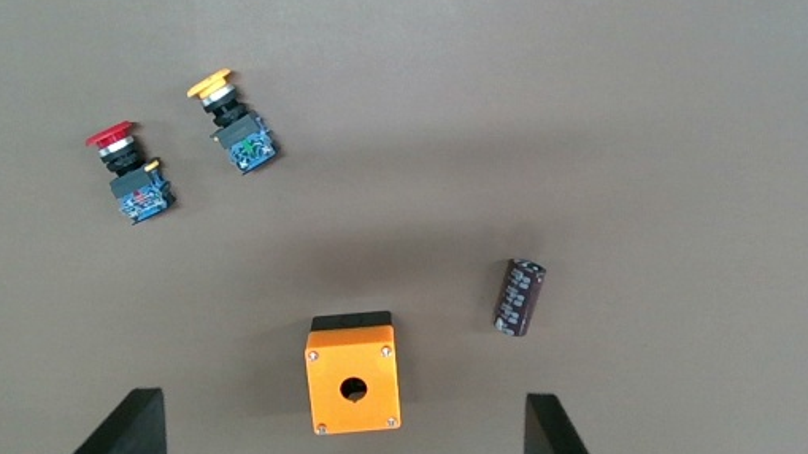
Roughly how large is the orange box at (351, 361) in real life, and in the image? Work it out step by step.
Actual span ≈ 9.7 cm
Edge pixels: (347, 314), (357, 431)
Span in pixels = √((357 - 347)² + (431 - 314)²) = 117 px
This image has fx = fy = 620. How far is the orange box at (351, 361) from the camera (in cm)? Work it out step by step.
Distance from the camera = focal length × actual span / span in pixels = 620 × 9.7 / 117 = 51.4 cm
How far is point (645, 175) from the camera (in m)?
0.529
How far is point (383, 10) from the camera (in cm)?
49.3
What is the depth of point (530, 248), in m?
0.541
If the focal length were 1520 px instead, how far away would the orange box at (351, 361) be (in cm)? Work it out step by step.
Distance from the camera = focal length × actual span / span in pixels = 1520 × 9.7 / 117 = 126.0 cm
